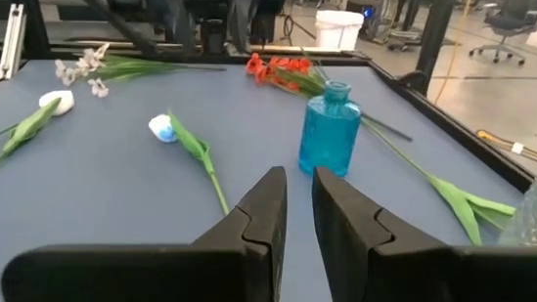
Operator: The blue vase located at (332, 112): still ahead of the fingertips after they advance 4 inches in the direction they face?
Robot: Yes
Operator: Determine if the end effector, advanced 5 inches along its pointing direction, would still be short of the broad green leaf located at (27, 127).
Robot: Yes
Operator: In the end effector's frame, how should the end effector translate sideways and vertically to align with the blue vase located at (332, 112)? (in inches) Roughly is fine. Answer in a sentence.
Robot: The in-plane displacement from the gripper axis to the blue vase located at (332, 112) amounts to 2 inches to the right and 2 inches down.
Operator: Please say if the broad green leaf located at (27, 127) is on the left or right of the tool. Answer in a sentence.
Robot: Aligning the TCP with the broad green leaf located at (27, 127) requires a shift to the left.
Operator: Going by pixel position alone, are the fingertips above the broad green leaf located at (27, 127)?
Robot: No.
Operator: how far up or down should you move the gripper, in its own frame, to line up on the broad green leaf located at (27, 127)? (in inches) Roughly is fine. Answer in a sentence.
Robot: The TCP, moving up or down in gripper coordinates to center on the broad green leaf located at (27, 127), needs to go 3 inches down.
